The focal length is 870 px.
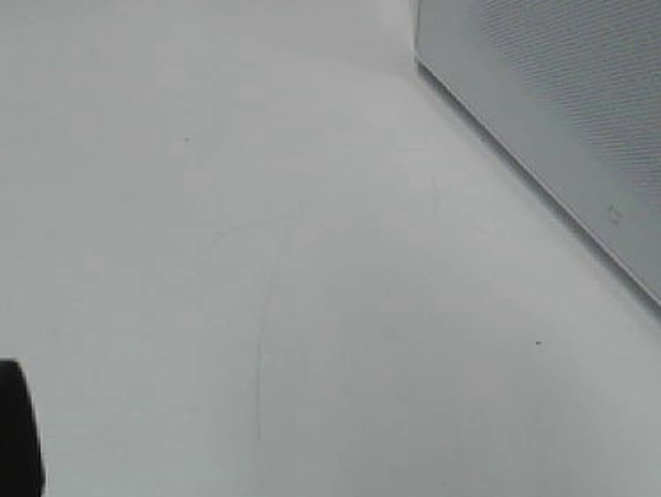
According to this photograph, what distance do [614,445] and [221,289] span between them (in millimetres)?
207

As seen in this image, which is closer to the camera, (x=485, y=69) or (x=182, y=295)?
(x=182, y=295)

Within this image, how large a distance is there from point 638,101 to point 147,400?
266 mm

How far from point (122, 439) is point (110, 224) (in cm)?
13.3

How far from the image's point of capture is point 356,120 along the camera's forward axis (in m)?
0.537

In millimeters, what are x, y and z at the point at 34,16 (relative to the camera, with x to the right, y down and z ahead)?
(-203, -159, 610)

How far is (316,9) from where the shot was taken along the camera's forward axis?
61.2 centimetres

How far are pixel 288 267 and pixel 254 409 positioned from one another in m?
0.085

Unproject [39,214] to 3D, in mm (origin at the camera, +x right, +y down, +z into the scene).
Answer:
(-160, -19, 492)

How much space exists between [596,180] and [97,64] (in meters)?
0.329

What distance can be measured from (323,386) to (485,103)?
203 mm

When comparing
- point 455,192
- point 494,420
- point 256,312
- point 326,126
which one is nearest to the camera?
point 494,420

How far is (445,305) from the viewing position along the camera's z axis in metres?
0.445

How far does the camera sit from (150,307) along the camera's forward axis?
1.473 feet

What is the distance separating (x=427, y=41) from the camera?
1.792ft

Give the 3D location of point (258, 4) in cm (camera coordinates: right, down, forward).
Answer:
(-5.1, -17.3, 61.6)

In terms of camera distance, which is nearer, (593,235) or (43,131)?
(593,235)

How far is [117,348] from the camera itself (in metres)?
0.434

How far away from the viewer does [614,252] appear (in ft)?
1.490

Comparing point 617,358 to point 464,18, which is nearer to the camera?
point 617,358

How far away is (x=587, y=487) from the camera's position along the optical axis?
0.382m

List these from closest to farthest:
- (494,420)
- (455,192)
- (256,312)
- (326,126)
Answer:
(494,420) < (256,312) < (455,192) < (326,126)

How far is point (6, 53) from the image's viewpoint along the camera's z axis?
58.3 centimetres
